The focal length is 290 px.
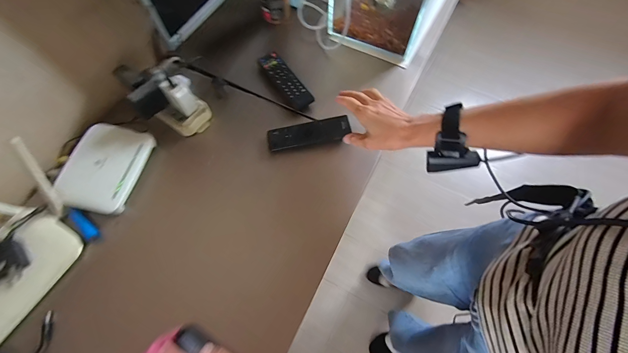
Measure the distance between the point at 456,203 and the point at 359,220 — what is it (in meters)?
0.41

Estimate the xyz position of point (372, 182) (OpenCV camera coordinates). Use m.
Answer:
(0.257, 0.027, 1.254)

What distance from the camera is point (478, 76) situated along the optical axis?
163.9cm

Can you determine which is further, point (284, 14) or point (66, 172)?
point (284, 14)

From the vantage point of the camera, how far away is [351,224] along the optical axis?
122.3 centimetres

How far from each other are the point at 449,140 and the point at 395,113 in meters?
0.09

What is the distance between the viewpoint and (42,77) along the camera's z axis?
17.46 inches

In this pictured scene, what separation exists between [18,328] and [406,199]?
117.3 cm

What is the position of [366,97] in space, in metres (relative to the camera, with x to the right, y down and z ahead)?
(0.085, -0.130, 0.470)

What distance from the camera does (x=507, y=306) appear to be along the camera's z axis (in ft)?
1.10

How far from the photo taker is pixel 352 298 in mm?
1123

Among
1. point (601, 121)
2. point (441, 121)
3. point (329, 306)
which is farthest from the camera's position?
point (329, 306)

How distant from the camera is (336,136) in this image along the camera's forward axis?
51.3cm

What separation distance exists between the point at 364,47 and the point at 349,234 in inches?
31.16

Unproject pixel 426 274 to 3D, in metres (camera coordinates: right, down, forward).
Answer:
(0.238, 0.208, 0.610)

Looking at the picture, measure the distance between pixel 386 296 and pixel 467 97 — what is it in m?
1.15

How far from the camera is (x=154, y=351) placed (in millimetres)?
379

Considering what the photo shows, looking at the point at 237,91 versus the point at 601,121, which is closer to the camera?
the point at 601,121

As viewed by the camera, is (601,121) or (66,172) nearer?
(601,121)

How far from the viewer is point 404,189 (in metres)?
1.24

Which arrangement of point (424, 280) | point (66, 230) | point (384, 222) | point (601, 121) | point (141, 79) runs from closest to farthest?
point (601, 121)
point (66, 230)
point (141, 79)
point (424, 280)
point (384, 222)

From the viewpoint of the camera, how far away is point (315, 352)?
1.05 m

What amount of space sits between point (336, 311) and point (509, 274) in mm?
876
